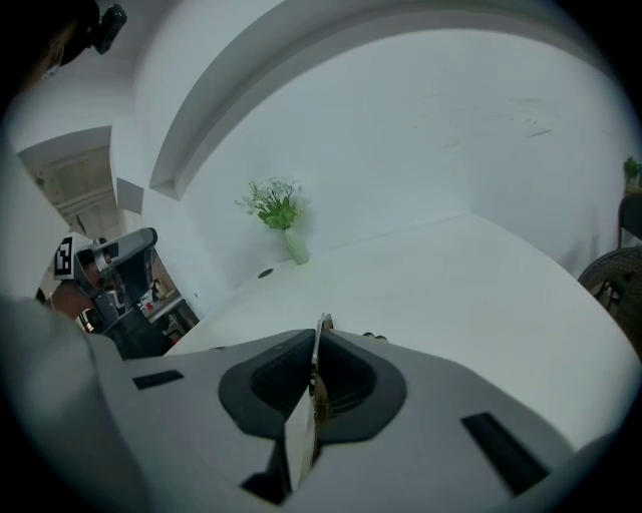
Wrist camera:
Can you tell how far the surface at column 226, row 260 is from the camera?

79.1 centimetres

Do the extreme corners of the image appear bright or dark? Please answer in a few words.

Dark, almost black

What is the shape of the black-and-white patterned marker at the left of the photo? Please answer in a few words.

Roughly square

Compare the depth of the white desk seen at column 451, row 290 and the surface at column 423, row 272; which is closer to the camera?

the white desk seen at column 451, row 290

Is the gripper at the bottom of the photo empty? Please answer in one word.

No

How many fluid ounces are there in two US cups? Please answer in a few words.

16 fluid ounces

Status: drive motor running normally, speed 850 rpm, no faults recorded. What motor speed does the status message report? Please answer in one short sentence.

The reported motor speed is 850 rpm.

